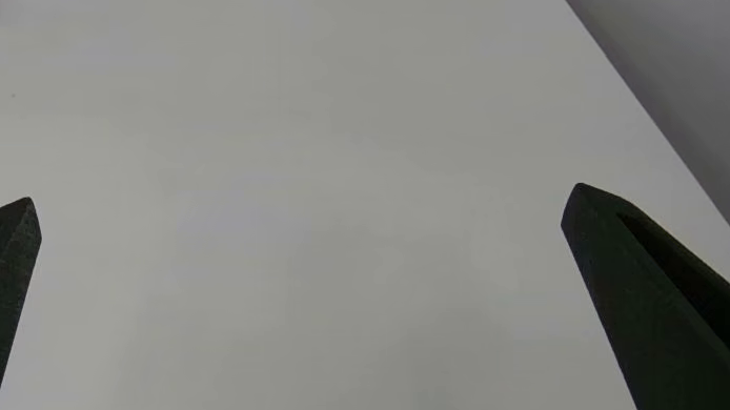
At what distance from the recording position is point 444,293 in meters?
0.30

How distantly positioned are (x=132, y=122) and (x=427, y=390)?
0.715 ft

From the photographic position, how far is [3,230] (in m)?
0.11

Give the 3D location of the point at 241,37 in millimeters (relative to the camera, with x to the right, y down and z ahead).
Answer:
(-83, -111, 453)

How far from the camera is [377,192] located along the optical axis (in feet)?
1.13

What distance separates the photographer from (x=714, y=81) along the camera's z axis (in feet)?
1.54

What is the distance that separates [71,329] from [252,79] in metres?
0.21

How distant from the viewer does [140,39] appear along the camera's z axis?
17.23 inches

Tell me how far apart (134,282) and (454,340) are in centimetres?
13.4

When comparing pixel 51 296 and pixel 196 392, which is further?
pixel 51 296

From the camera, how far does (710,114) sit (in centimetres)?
47.4

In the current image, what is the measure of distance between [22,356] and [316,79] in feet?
0.81

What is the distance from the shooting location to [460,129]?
39.7 cm

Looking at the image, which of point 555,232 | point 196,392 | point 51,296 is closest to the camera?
point 196,392

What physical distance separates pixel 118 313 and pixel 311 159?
5.38 inches

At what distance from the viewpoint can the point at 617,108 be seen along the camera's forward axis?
436mm

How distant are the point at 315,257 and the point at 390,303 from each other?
0.04m

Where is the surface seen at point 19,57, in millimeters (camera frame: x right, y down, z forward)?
(-217, -94, 406)

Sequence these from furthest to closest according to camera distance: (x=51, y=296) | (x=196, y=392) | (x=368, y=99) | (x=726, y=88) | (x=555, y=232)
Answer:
(x=726, y=88)
(x=368, y=99)
(x=555, y=232)
(x=51, y=296)
(x=196, y=392)

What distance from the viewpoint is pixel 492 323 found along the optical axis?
0.948 ft

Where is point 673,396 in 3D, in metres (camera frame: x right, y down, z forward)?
(0.043, 0.027, 0.103)

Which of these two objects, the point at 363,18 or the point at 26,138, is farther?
the point at 363,18

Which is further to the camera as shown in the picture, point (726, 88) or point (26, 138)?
point (726, 88)
